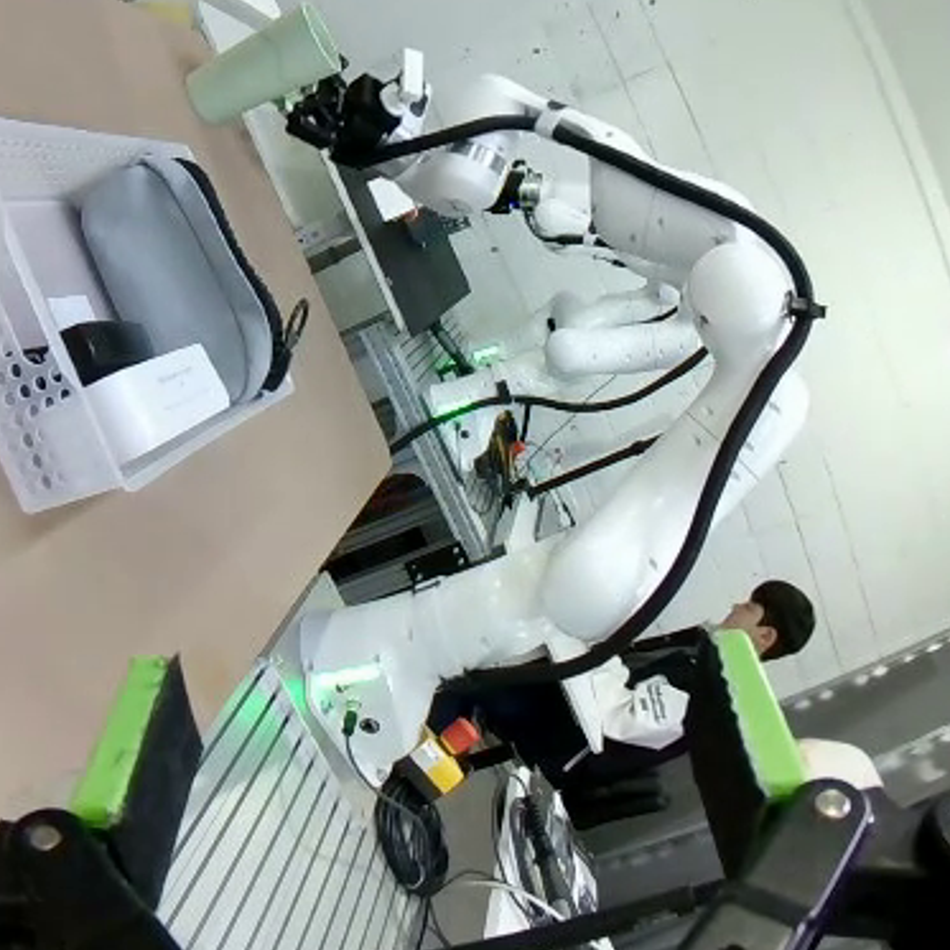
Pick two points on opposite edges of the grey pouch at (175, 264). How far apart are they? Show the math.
Physical span ~ 19.5 cm
Endpoints: (107, 175), (271, 389)
Span in pixels = sqrt((271 - 107)**2 + (389 - 175)**2) = 270 px
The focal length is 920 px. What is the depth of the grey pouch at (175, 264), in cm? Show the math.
Depth = focal length * physical span / span in pixels = 920 * 19.5 / 270 = 66.4 cm
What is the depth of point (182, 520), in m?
0.634
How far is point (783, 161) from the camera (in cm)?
311.9
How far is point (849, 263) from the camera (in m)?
3.118
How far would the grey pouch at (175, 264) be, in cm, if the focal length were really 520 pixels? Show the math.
Depth = focal length * physical span / span in pixels = 520 * 19.5 / 270 = 37.6 cm
